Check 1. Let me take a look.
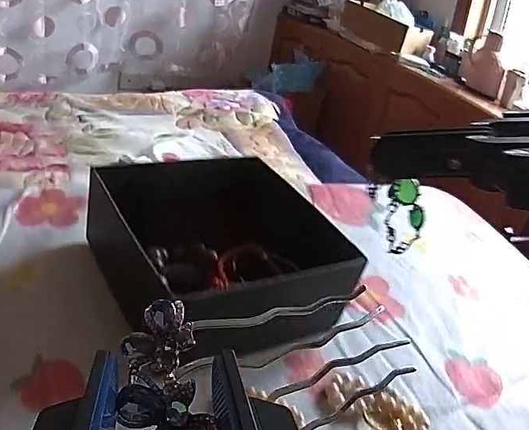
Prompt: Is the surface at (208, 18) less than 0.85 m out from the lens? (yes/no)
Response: No.

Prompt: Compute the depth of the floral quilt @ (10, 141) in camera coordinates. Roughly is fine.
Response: ~1.0 m.

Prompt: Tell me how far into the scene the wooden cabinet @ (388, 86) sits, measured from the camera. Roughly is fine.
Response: ~1.8 m.

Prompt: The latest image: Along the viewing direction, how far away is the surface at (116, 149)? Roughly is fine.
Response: ~1.1 m.

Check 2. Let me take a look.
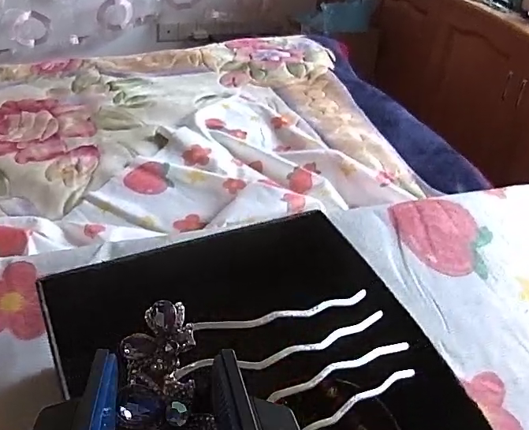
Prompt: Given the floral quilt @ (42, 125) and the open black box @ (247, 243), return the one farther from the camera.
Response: The floral quilt.

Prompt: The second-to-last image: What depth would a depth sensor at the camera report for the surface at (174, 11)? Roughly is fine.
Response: ~2.0 m.

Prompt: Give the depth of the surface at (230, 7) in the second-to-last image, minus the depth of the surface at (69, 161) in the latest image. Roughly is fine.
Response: 1.3 m.

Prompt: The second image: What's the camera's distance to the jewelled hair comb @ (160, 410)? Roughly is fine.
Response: ~0.1 m.

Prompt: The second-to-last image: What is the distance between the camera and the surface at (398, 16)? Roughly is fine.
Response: ~1.8 m.

